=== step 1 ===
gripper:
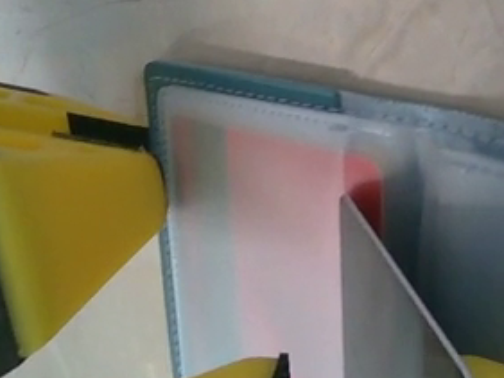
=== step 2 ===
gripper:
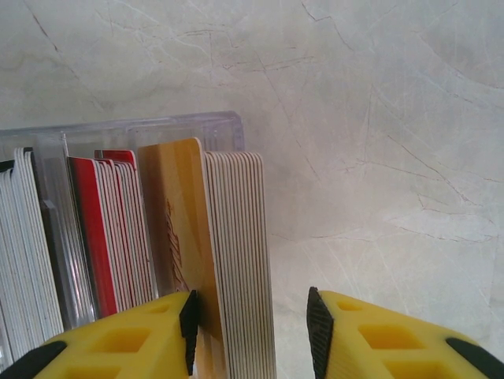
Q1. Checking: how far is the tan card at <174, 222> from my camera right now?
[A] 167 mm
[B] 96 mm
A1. B

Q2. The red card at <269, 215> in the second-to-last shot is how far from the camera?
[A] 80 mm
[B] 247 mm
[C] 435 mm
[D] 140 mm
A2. D

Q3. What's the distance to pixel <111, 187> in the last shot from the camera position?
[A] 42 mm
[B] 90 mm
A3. B

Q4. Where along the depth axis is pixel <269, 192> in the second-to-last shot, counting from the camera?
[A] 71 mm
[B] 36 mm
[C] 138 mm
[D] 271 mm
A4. C

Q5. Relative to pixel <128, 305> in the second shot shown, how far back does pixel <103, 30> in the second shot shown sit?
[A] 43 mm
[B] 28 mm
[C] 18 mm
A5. A

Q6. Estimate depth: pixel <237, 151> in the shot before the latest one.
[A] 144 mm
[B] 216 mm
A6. A

